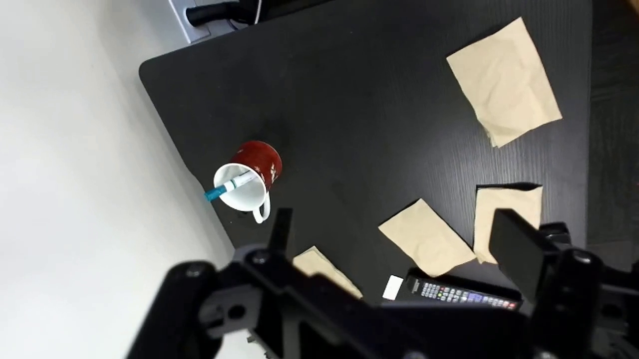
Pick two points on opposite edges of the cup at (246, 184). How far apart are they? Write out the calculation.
True size ≈ 12.9 cm
Edges: (233, 208), (270, 145)
Size in the image = √((270 - 233)² + (208 - 145)²) = 73 px
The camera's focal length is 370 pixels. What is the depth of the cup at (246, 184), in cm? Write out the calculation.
Depth = focal length × true size / size in the image = 370 × 12.9 / 73 = 65.4 cm
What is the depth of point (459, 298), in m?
0.76
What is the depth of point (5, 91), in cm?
56.8
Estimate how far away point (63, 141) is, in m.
0.63
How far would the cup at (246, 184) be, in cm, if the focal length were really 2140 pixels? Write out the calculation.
Depth = focal length × true size / size in the image = 2140 × 12.9 / 73 = 378.2 cm
